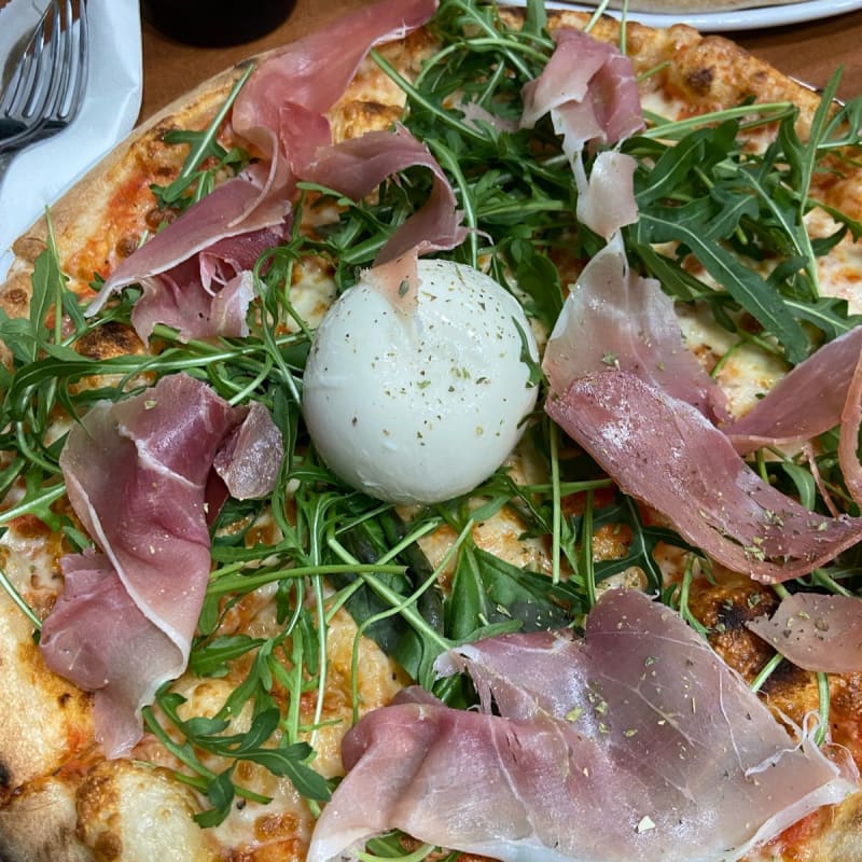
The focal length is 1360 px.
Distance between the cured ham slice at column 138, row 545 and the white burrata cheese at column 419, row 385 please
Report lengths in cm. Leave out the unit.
10.6
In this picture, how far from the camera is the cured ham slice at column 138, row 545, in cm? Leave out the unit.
44.7
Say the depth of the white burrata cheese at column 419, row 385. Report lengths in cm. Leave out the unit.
44.8
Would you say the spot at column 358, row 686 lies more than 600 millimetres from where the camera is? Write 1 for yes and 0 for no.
0
